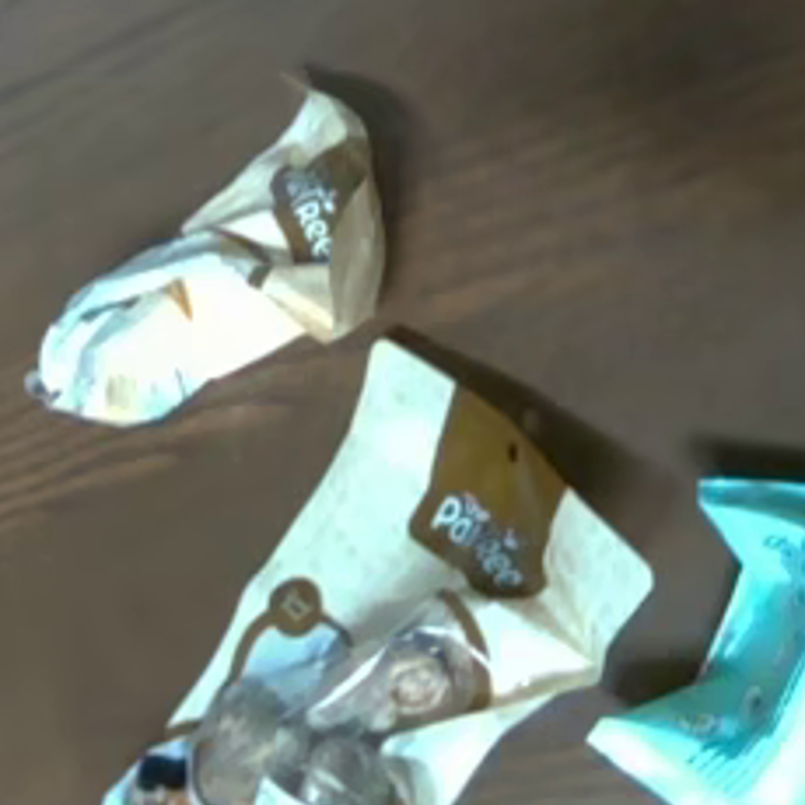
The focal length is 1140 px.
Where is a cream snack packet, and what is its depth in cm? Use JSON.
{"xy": [442, 593], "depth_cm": 39.9}
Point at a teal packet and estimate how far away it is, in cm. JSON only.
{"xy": [747, 747], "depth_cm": 33.7}
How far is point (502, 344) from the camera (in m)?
0.446
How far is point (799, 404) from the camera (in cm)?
39.0
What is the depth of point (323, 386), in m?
0.481
